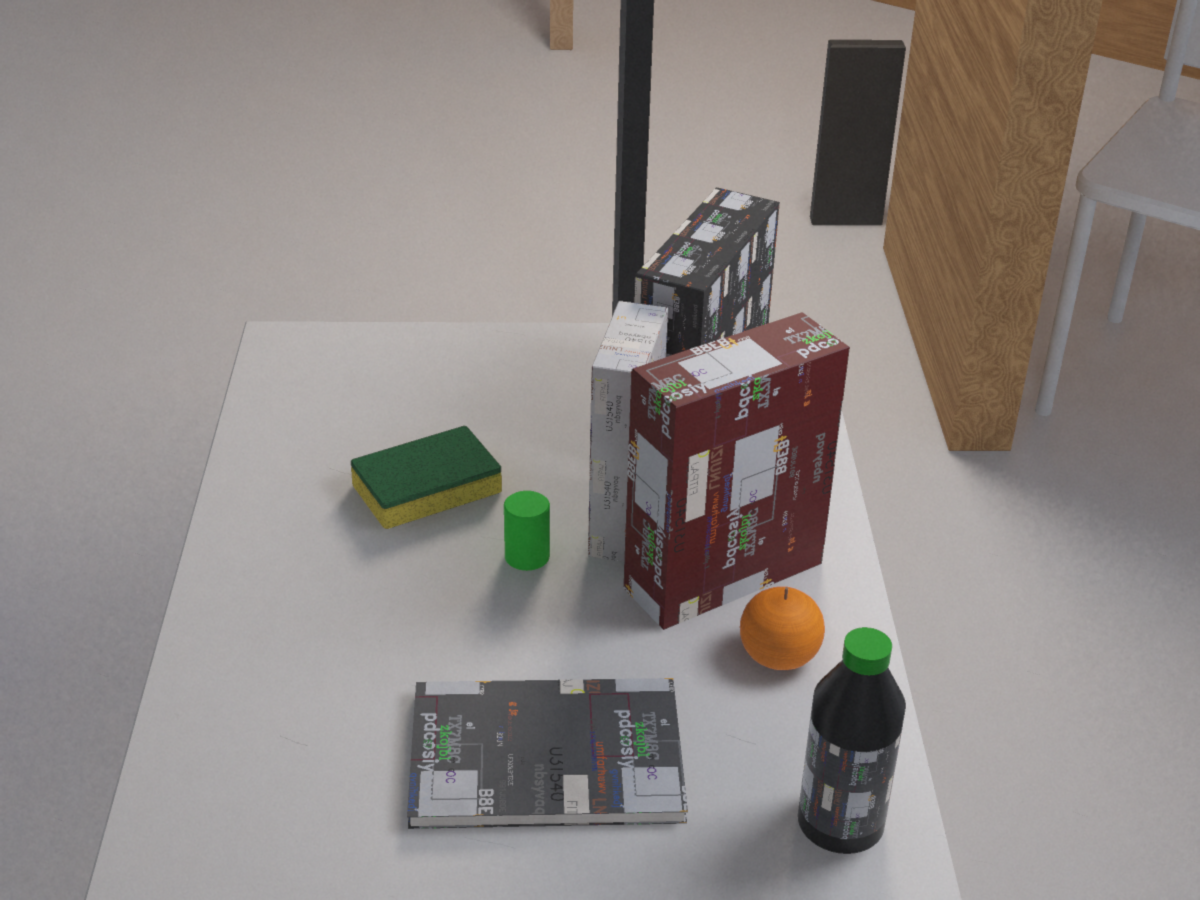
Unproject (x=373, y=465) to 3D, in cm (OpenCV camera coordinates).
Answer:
(-19.1, 1.3, 140.9)

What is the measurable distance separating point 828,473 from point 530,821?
0.365 m

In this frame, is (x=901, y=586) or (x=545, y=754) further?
(x=901, y=586)

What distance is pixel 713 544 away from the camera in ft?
4.164

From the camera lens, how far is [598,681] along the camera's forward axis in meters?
1.227

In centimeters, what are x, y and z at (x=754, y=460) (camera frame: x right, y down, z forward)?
(11.5, 0.8, 124.4)

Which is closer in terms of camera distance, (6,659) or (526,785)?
(526,785)

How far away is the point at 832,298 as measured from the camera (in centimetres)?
328.7

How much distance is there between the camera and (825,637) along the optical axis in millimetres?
1289

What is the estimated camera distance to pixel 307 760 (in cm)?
117.5

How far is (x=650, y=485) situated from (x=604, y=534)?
120 mm

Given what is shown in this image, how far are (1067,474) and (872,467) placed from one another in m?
0.330

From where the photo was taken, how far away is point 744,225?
1.397 metres

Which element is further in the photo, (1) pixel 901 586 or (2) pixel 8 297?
(2) pixel 8 297

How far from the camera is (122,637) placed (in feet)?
8.089

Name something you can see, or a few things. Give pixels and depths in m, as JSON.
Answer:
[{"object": "bottle", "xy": [852, 747], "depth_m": 1.058}, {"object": "book", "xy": [546, 754], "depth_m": 1.168}]

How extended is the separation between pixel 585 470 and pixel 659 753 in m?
0.349

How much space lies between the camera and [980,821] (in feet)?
7.255
